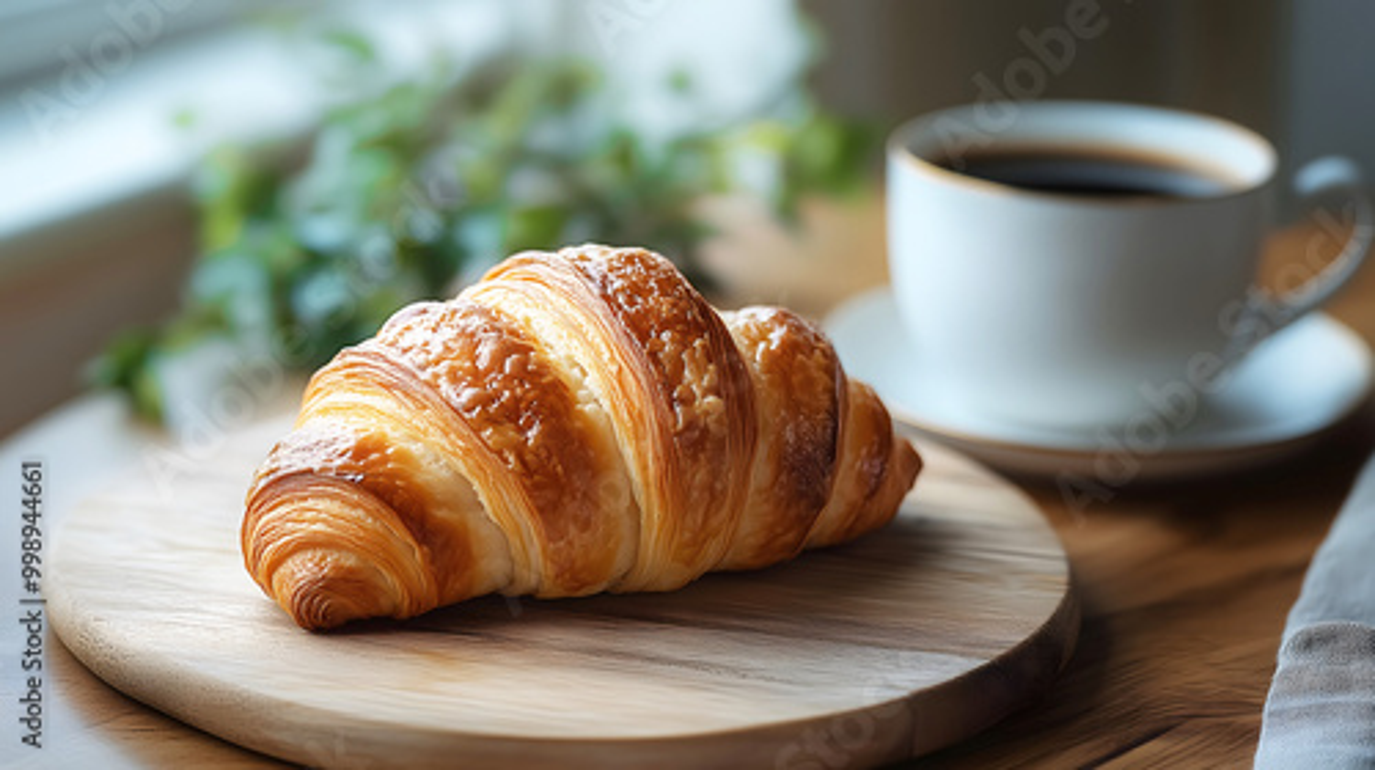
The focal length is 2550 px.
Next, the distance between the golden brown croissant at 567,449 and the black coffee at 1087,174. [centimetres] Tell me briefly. Estimated: 21.0 centimetres.
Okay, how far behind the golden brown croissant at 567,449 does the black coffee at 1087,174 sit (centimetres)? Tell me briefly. It's 15.1 centimetres deeper.
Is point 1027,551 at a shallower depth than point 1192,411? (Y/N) Y
